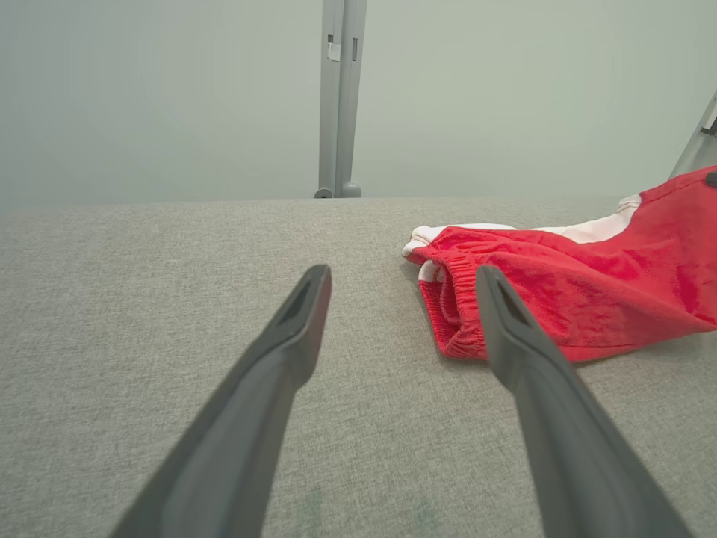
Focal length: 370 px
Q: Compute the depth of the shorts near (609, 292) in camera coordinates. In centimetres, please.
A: Close to 21.6 centimetres.
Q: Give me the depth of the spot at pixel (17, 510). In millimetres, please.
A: Roughly 148 millimetres from the viewpoint.
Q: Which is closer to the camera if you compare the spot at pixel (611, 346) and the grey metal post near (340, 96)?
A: The spot at pixel (611, 346) is nearer the lens.
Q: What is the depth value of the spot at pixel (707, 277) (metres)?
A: The spot at pixel (707, 277) sits about 0.230 metres away.
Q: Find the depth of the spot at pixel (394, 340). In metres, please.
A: 0.231 metres.
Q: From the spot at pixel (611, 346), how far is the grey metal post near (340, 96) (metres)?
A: Looks like 0.584 metres.
